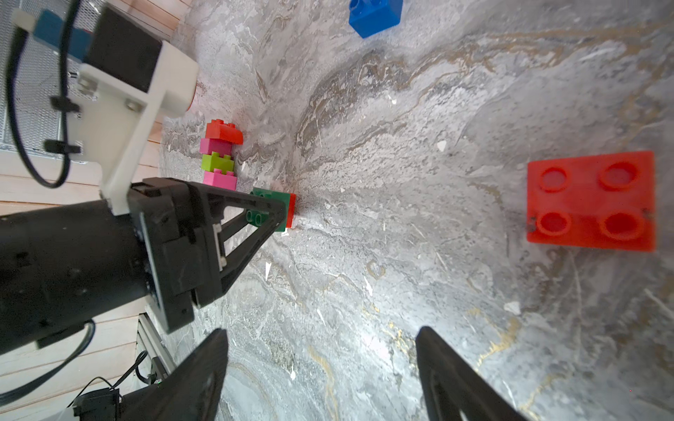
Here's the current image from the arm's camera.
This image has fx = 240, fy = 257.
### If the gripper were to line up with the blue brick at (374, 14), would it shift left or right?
Right

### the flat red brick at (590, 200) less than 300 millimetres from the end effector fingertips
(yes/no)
Yes

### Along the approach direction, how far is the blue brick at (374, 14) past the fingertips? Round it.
0.14 metres

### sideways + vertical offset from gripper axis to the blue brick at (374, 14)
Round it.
Right: 0.03 metres, up: 0.13 metres

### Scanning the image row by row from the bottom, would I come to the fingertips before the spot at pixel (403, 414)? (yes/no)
No

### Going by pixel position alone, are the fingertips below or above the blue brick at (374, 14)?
Below

